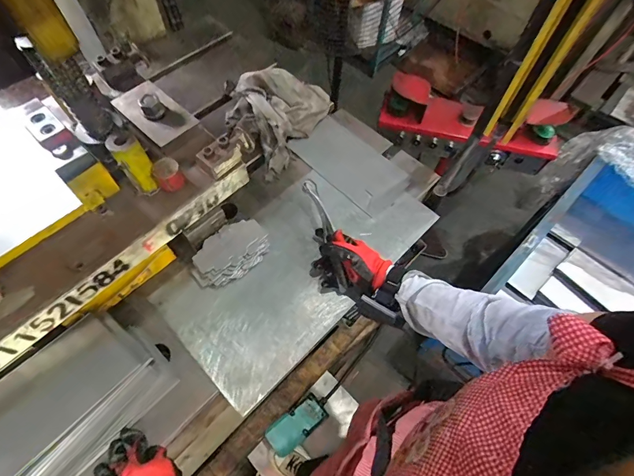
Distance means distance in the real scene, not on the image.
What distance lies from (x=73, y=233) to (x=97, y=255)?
2.13 inches

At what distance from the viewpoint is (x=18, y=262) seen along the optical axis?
0.508 m

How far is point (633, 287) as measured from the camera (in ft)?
4.418

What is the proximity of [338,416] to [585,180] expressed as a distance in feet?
4.063

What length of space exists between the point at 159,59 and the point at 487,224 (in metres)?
1.607

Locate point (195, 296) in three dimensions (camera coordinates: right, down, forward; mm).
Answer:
(-216, 104, 634)

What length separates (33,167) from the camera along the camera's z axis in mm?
483

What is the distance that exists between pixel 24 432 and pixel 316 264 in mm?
481

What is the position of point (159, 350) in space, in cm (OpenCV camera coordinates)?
(-25.5, 18.1, 57.6)

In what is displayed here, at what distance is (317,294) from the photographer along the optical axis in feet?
2.060

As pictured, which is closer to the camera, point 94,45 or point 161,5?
point 94,45

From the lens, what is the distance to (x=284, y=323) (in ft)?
1.982

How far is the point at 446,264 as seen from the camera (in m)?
1.917

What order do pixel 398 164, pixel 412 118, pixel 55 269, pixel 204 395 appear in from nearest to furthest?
pixel 55 269
pixel 204 395
pixel 398 164
pixel 412 118

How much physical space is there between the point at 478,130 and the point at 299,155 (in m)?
1.833

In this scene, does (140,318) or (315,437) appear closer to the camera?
(140,318)

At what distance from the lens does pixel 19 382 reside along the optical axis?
1.675ft

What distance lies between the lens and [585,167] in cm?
126.9

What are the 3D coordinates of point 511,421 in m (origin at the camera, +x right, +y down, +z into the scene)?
(0.126, 0.119, 0.231)

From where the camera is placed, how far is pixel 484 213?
5.937ft

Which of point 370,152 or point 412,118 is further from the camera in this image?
point 412,118

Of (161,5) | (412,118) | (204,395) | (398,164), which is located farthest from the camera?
(161,5)

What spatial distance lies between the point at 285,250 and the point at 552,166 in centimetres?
113.2
